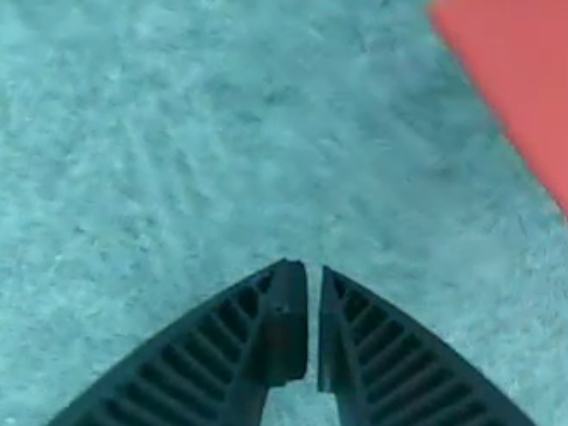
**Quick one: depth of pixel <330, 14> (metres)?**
0.243m.

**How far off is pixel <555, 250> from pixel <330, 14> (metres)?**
0.113m.

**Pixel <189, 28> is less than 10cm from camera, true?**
No.

